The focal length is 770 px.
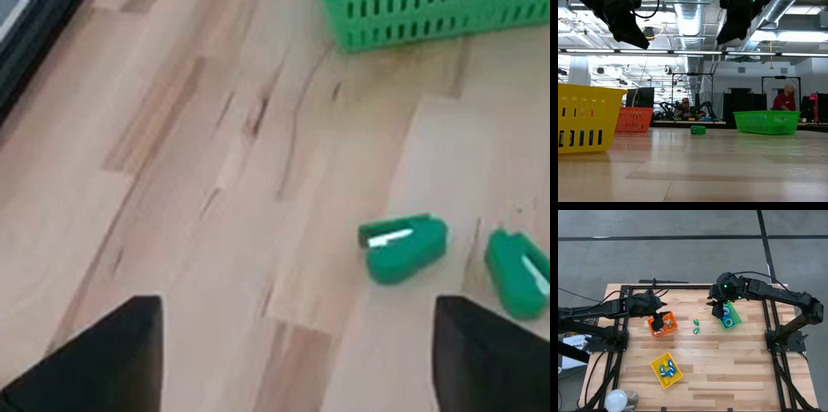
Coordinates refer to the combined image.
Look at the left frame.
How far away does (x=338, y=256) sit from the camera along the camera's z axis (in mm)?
369

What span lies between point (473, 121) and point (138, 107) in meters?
0.18

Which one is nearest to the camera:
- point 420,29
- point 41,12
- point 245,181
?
point 245,181

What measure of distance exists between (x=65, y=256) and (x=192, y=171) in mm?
80

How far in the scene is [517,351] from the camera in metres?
0.09

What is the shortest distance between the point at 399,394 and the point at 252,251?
0.319 ft

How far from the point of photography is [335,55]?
441 mm

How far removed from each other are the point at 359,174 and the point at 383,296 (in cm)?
7.0

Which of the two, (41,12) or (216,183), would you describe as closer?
(216,183)

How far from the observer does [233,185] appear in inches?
15.71

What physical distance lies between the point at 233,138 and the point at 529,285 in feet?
0.56

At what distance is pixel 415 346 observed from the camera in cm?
34.0

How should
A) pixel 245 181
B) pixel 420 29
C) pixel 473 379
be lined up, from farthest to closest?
pixel 420 29 > pixel 245 181 > pixel 473 379

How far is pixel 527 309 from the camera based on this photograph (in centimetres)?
33.5

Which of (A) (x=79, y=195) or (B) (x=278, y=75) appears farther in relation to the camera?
(B) (x=278, y=75)

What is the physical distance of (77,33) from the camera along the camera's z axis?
47.7cm

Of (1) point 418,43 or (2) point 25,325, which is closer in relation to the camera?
(2) point 25,325

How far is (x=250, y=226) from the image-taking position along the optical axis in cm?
38.4

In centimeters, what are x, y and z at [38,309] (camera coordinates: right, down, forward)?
(-11.6, 5.0, 37.1)

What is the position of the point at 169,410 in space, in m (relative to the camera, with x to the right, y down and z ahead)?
(-0.047, 0.090, 0.336)

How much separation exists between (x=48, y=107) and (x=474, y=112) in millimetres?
241

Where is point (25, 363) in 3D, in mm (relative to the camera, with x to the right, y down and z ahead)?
(-118, 74, 356)

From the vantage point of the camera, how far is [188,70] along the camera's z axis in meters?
0.45
